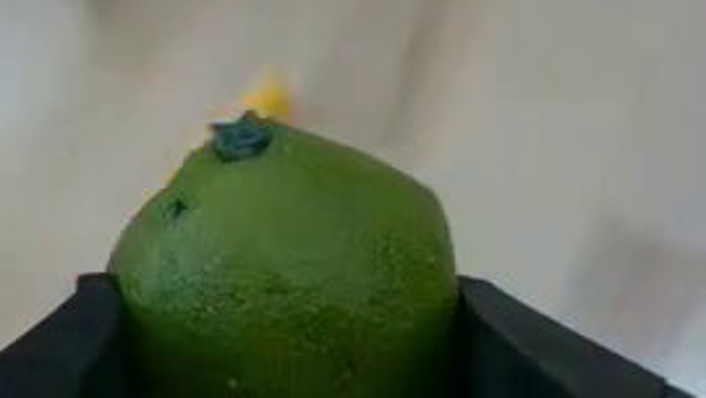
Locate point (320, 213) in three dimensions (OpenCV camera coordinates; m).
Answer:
(-0.004, 0.002, 0.094)

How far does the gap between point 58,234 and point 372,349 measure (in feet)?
0.631

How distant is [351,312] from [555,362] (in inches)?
0.80

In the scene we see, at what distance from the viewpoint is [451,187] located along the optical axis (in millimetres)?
241

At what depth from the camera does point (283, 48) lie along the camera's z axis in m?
0.262

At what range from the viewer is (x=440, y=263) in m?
0.100

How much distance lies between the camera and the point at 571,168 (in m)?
0.237

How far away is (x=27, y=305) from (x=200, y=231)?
185 mm

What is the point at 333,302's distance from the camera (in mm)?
90

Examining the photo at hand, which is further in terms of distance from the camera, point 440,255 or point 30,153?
point 30,153

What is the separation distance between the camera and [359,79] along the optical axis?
0.834 ft

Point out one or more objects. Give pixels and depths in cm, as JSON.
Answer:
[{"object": "green lime", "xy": [281, 352], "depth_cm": 8.9}]

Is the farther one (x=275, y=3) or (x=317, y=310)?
(x=275, y=3)

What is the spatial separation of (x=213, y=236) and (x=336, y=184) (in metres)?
0.015

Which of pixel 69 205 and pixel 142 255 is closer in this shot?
pixel 142 255

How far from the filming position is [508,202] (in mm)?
237

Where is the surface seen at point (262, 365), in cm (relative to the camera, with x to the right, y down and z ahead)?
(-1.0, 1.7, 8.9)

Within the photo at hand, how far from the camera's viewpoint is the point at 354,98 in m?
0.253
